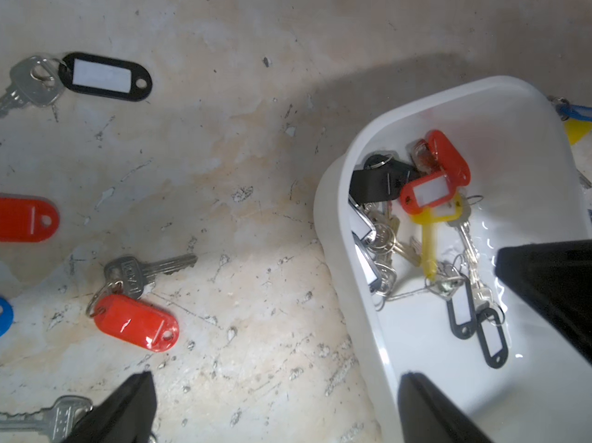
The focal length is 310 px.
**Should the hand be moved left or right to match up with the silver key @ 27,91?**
left

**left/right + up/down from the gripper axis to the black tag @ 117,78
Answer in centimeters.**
left: 10.0 centimeters / up: 7.2 centimeters

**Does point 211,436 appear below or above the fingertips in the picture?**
below

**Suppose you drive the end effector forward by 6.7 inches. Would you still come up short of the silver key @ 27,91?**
nope

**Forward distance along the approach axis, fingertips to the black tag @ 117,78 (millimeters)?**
approx. 134 millimeters

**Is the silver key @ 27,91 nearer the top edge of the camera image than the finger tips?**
yep

